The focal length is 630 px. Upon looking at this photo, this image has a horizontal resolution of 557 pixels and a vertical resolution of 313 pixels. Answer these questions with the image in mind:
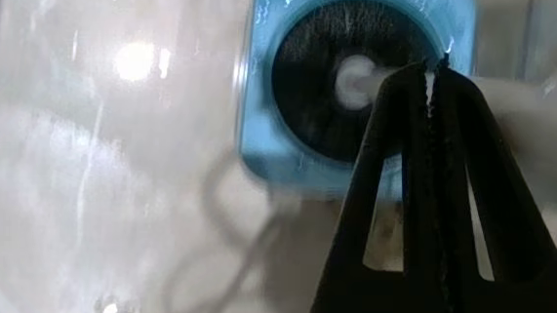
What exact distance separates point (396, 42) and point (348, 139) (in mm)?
50

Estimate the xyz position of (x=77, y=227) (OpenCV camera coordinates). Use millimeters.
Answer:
(-132, 47, 443)

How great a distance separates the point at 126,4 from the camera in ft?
1.411

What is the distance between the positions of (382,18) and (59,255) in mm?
284

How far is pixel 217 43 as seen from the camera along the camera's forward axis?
44.0cm

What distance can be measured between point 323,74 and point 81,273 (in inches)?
9.94

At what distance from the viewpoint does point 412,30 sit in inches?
10.95

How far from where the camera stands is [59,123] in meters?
0.434

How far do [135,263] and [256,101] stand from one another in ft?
0.719

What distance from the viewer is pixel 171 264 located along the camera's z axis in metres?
0.453

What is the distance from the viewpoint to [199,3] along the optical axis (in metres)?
0.435

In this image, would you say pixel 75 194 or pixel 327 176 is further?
pixel 75 194

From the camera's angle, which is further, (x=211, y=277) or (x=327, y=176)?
(x=211, y=277)

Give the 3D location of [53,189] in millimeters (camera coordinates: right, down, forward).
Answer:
(-146, 21, 438)

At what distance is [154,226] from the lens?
0.449 m

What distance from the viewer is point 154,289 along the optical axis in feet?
1.489

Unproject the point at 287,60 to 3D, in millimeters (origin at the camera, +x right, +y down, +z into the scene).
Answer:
(4, -42, 273)

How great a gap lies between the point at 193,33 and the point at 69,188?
132 millimetres

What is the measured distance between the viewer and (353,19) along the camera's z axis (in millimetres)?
275

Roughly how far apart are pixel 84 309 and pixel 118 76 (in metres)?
0.159
